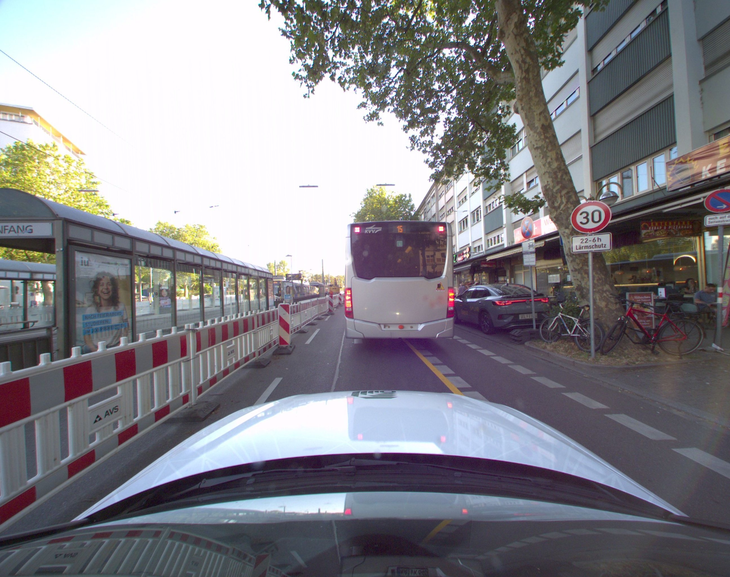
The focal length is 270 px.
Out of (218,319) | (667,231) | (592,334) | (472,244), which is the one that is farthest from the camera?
(472,244)

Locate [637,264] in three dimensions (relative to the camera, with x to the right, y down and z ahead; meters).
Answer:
(15.80, -1.33, 16.13)

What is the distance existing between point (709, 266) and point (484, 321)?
6726 mm

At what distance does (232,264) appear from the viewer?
10.8 meters

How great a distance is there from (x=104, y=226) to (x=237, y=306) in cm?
631

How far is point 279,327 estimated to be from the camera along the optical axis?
708 centimetres

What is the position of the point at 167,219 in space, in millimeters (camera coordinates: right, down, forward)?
(-2055, -672, 2775)

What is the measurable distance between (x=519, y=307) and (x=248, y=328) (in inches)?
285

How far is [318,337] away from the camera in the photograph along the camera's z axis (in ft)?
28.1

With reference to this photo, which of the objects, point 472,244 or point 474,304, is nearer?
point 474,304

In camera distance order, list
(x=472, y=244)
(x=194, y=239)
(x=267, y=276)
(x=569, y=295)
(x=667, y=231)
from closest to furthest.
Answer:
(x=569, y=295) → (x=667, y=231) → (x=267, y=276) → (x=472, y=244) → (x=194, y=239)

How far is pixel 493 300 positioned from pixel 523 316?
94cm

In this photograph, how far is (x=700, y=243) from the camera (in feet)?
27.2

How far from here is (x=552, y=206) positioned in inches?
234

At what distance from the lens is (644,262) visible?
15941 mm

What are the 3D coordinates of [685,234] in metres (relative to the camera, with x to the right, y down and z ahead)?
(9.52, -1.57, 8.24)

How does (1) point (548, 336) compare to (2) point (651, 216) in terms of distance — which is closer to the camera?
(1) point (548, 336)

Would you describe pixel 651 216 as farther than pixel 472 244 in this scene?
No

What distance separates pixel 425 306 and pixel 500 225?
55.4ft

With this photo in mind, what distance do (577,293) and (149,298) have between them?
24.3 feet

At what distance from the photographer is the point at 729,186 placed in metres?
5.98

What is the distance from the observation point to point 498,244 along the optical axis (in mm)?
20669

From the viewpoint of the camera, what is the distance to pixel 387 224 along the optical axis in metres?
6.25
